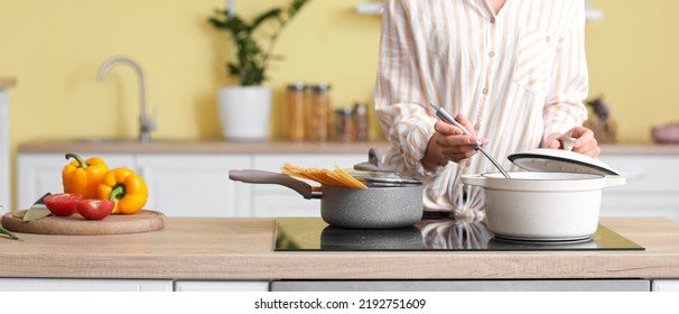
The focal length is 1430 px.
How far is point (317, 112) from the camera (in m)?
4.95
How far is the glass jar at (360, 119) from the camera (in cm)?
494.4
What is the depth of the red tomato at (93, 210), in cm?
246.9
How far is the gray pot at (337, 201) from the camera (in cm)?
245.5
